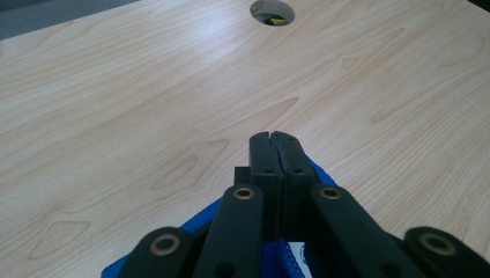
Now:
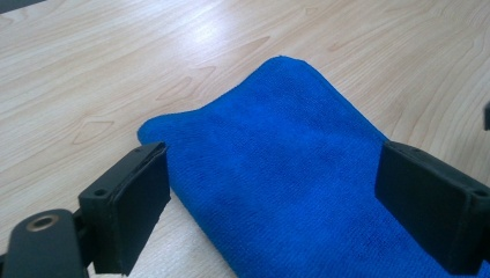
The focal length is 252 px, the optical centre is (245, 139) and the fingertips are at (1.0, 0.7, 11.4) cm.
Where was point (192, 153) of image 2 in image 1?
out of view
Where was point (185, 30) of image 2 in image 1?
[195, 83]
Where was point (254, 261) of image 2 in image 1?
out of view
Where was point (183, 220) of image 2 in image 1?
out of view
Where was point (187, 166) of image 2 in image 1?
out of view
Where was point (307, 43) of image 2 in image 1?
[345, 109]
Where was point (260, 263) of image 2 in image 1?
out of view
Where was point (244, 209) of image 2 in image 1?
out of view
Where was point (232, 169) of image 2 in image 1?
out of view
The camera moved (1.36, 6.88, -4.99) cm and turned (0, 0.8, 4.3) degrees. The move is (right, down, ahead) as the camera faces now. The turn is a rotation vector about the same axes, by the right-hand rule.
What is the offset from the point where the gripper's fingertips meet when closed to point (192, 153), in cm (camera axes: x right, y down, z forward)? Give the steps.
Same point in image 1: out of view, so can't triangulate
Estimated depth ≈ 16.8 cm
Right of the camera = (x - centre x) · depth / focal length = (192 - 245) · 16.8 / 252 = -3.5 cm
Down from the camera = (y - centre y) · depth / focal length = (153 - 139) · 16.8 / 252 = 0.9 cm
Offset = (right, down, depth) - fingertips = (-3.5, 0.9, 16.8) - (1.0, 0.7, 11.4) = (-4.5, 0.2, 5.4) cm
If I closed now, would that point be between the fingertips? no
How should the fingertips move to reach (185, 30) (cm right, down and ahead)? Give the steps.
Same point in image 1: (195, 83)
Lens distortion: small
Without the rotation = (195, 83) rotated by (0, -0.8, -4.3) degrees = (187, 87)
Shift in y = 87 - 30 = 57 px
Pixels from centre = 87 - 139 = -52 px
Depth = (focal length · move down - pixels from centre · move ahead) / shift = (252 · 6.88 - (-52) · (-4.99)) / 57 = (1733.76 - 259.48) / 57 = 1474.28 / 57 = 25.9 cm
Right of the camera = (x - centre x) · depth / focal length = (185 - 245) · 25.9 / 252 = -6.2 cm
Down from the camera = (y - centre y) · depth / focal length = (30 - 139) · 25.9 / 252 = -11.2 cm
Offset = (right, down, depth) - fingertips = (-6.2, -11.2, 25.9) - (1.0, 0.7, 11.4) = (-7.2, -11.9, 14.5) cm
If I closed now, would that point be between the fingertips? no
